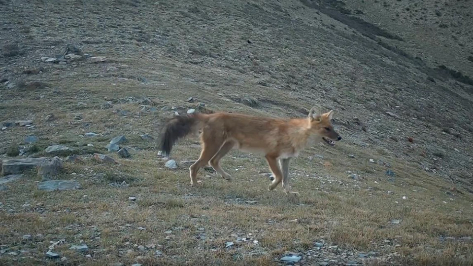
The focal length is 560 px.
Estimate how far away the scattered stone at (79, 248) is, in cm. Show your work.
Opposite edges: (69, 248), (88, 248)
True span ≈ 23.4 cm
Span in the image = 88 − 69 = 19 px
Distance from the camera = focal length × true span / span in the image = 560 × 23.4 / 19 = 689.7 cm
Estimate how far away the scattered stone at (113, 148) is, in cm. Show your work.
Opposite edges: (106, 148), (119, 146)
True span ≈ 34.6 cm
Span in the image = √((119 − 106)² + (148 − 146)²) = 13 px
Distance from the camera = focal length × true span / span in the image = 560 × 34.6 / 13 = 1490.5 cm
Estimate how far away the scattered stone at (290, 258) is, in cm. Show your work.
Opposite edges: (280, 258), (301, 258)
True span ≈ 26.5 cm
Span in the image = 301 − 280 = 21 px
Distance from the camera = focal length × true span / span in the image = 560 × 26.5 / 21 = 706.7 cm
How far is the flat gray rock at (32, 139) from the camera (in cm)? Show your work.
Opposite edges: (23, 140), (38, 138)
True span ≈ 40.5 cm
Span in the image = √((38 − 23)² + (140 − 138)²) = 15 px
Distance from the camera = focal length × true span / span in the image = 560 × 40.5 / 15 = 1512.0 cm
